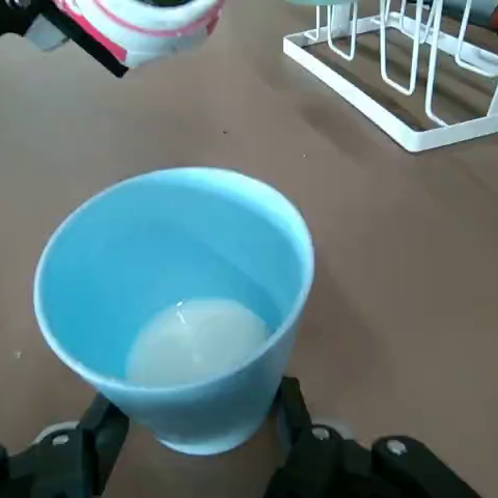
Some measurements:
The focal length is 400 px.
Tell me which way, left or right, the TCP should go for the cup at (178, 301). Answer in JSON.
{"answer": "left"}
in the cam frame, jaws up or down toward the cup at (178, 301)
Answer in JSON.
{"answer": "up"}
